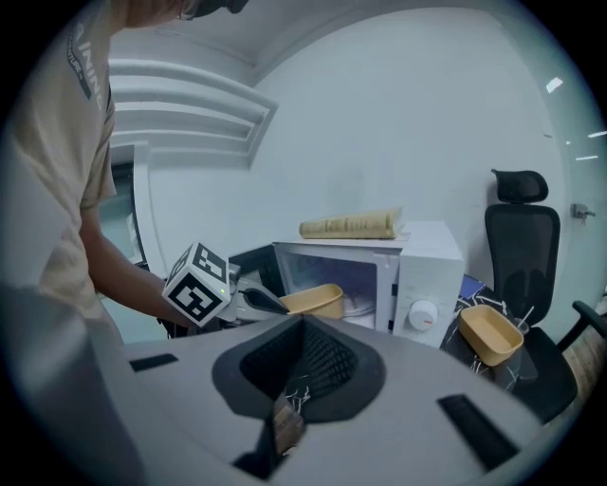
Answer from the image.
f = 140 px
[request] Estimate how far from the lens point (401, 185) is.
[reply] ~63.5 centimetres
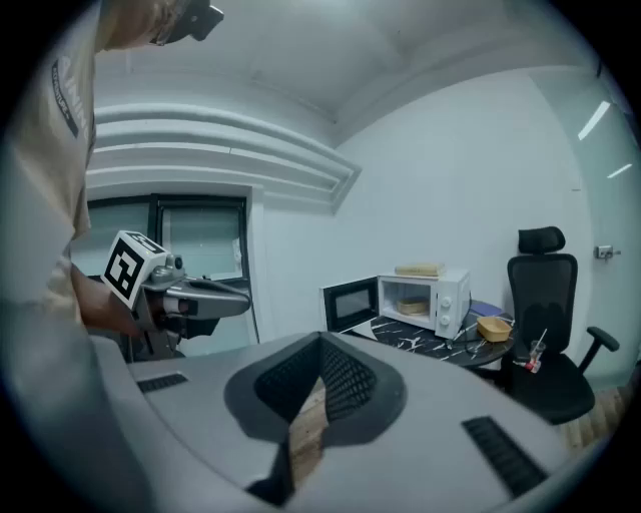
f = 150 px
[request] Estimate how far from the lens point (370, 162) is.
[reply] ~140.5 centimetres
